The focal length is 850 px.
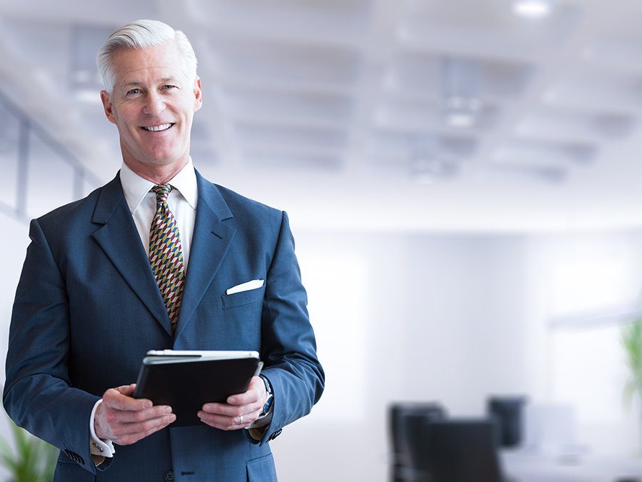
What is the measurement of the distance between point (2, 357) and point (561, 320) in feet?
14.8

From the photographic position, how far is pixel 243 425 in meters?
1.23

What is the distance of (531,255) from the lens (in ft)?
35.7

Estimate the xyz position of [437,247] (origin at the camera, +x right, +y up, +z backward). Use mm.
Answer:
(1521, -80, -11115)

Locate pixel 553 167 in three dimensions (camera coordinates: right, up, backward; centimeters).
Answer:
(206, 65, -755)

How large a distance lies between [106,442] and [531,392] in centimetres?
1005

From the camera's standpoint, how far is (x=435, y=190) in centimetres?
835

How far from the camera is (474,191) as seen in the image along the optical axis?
8428 mm

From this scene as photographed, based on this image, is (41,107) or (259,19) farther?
(41,107)

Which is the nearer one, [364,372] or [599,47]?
[599,47]

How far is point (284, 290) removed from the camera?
141cm

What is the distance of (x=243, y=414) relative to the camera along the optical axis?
1190 mm

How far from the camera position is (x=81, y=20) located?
155 inches

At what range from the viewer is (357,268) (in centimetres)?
1088

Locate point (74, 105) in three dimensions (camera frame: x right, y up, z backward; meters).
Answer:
(-1.56, 0.86, -5.39)

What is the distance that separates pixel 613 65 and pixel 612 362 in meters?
6.42

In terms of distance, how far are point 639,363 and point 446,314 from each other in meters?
2.48

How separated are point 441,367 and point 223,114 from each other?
6.29m

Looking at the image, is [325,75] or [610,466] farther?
[610,466]

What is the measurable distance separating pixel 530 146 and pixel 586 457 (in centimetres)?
255

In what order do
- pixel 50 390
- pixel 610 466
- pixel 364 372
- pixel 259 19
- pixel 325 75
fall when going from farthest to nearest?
pixel 364 372, pixel 610 466, pixel 325 75, pixel 259 19, pixel 50 390

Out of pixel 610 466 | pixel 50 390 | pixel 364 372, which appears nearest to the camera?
pixel 50 390

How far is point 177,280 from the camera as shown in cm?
136
